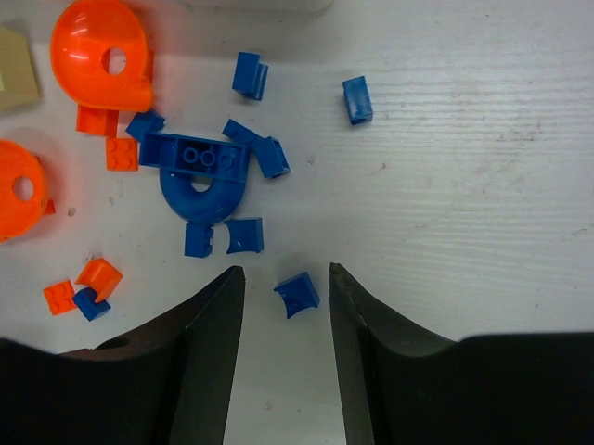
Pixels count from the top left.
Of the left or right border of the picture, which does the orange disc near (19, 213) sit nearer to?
Left.
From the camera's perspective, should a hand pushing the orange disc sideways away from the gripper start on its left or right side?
Right.
